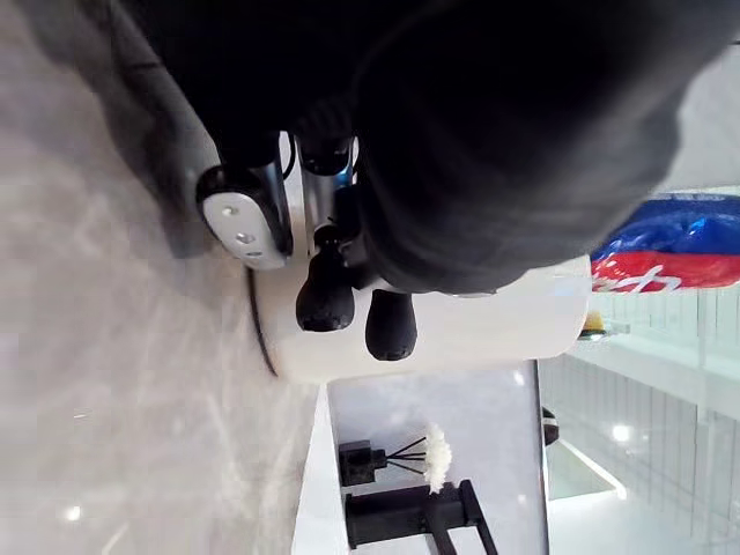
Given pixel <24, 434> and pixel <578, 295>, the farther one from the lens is pixel <578, 295>.
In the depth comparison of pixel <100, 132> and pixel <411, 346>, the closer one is pixel <100, 132>.
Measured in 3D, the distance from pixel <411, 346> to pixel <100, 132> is 9.2 centimetres.
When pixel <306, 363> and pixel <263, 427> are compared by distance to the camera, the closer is pixel <263, 427>.
